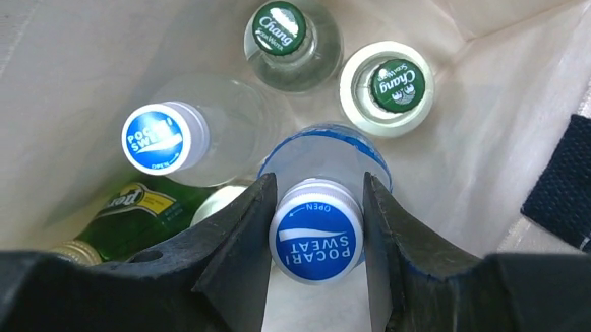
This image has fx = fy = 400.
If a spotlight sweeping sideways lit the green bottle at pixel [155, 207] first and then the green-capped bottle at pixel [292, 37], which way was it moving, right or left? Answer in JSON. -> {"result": "right"}
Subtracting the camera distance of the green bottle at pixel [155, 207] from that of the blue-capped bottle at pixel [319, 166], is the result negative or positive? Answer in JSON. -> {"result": "negative"}
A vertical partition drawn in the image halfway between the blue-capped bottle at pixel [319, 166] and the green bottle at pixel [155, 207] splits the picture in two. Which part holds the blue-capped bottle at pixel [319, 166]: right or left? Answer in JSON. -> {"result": "right"}
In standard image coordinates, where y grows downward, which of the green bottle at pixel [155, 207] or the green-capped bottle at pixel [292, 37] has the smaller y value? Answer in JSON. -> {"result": "the green-capped bottle"}
